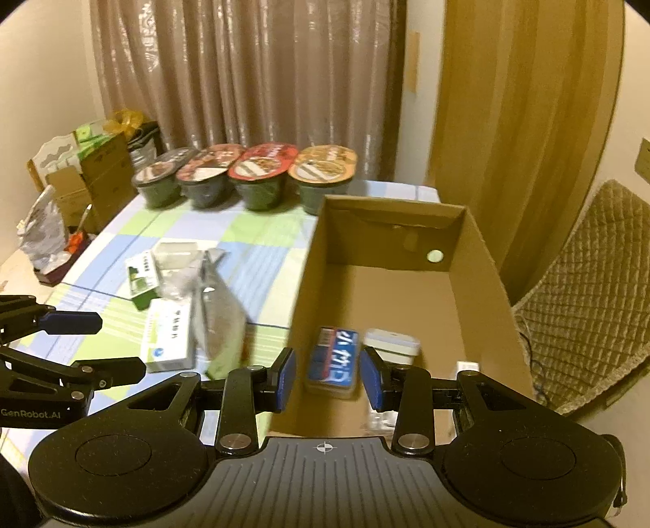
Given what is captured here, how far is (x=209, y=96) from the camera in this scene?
127.6cm

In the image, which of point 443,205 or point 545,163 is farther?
point 545,163

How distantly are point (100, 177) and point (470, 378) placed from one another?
4.860 ft

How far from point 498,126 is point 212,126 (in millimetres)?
1370

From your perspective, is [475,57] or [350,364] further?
[475,57]

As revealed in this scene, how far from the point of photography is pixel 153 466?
0.044 m

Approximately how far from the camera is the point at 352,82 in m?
1.223

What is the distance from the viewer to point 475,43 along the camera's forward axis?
0.436 metres

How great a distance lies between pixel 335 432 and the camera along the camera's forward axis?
312 mm

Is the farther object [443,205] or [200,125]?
[200,125]

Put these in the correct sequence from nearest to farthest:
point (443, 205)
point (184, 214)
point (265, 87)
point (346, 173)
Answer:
point (443, 205)
point (346, 173)
point (184, 214)
point (265, 87)

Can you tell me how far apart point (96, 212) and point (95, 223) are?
0.052 meters

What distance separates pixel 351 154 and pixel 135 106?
1645 mm

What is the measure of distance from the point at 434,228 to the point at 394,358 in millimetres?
210

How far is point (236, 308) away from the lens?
0.385 metres

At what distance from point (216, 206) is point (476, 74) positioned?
2.164 feet

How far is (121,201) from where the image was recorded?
1.229m

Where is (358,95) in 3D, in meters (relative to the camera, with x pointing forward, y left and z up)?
(1.268, -0.169, 0.890)

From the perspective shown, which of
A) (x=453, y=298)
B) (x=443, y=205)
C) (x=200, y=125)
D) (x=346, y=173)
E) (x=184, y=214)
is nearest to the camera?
(x=443, y=205)

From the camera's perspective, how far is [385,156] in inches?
58.11

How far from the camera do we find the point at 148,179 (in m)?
0.598

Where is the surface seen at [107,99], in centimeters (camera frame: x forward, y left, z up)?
(132.5, 138.2, 116.4)

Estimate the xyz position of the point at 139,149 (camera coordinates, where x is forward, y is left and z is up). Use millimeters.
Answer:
(1286, 960, 692)
